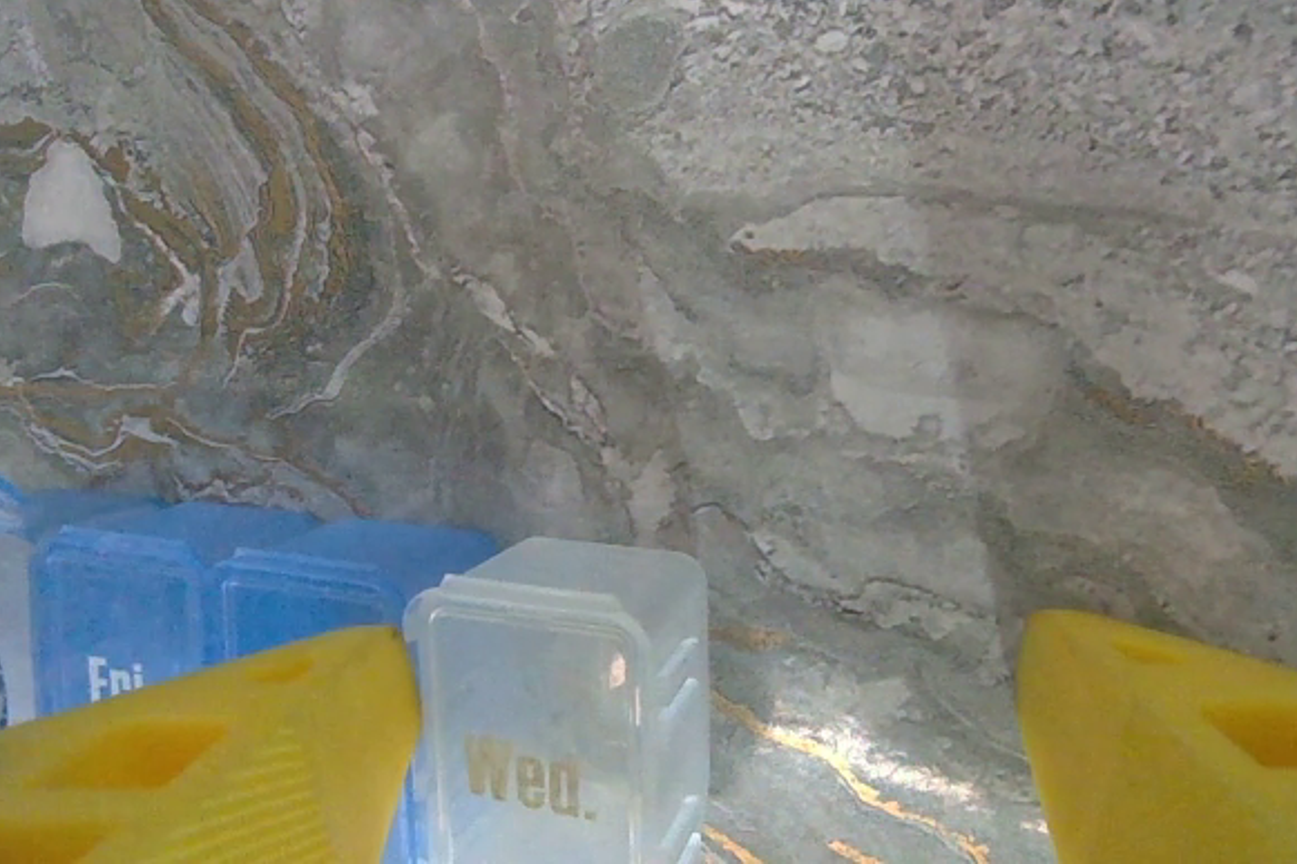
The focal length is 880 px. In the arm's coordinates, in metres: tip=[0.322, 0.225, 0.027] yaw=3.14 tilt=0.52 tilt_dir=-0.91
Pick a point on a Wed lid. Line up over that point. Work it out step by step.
Wed lid: pixel (556, 708)
Where the gripper would land: (747, 618)
Error right in the picture: about -0.015 m
Error up in the picture: about -0.004 m
Picture right, in the arm's axes = (cos(yaw), sin(yaw)) = (cos(3.14), sin(3.14)) = (-1.000, 0.002)
Picture up, in the arm's axes = (-sin(yaw), cos(yaw)) = (-0.002, -1.000)
Move = error right * picture right + error up * picture up = -0.015 * (-1.000, 0.002) + (-0.004) * (-0.002, -1.000) = (0.015, 0.004) m
New position = tip + move = (0.322, 0.225) + (0.015, 0.004) = (0.337, 0.229) m
Length of the move = sqrt(0.015^2 + 0.004^2) = 0.016 m
Lined up before moving (within 0.02 m)? 0.016 < 0.02, so yes
